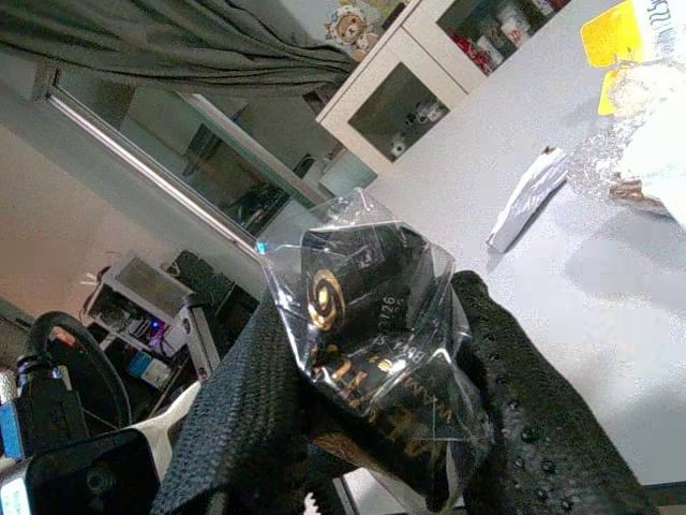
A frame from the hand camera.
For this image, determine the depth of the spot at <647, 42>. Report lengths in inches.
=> 11.2
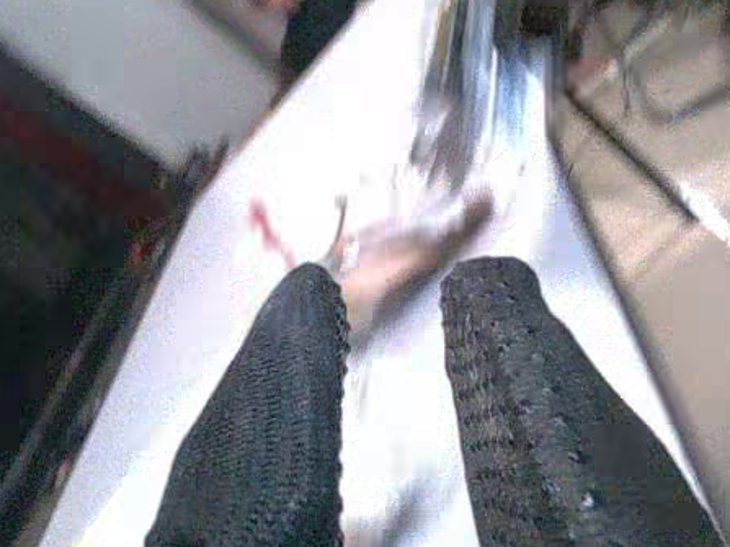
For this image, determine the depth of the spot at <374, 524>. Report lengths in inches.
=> 9.9
